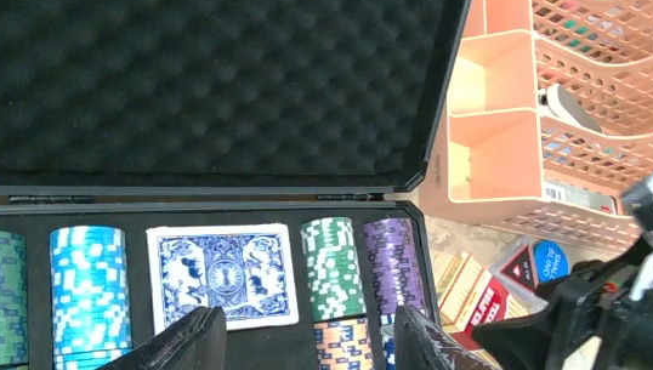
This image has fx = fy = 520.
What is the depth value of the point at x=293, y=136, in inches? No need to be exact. Maybe 15 in.
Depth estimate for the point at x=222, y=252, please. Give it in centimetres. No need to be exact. 32 cm.
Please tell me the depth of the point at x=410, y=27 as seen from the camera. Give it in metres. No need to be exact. 0.38 m or so.
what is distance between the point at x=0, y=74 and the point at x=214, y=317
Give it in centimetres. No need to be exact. Straight line: 23 cm.
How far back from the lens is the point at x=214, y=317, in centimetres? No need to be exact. Somewhere near 13 cm.
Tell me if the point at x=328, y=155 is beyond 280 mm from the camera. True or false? true
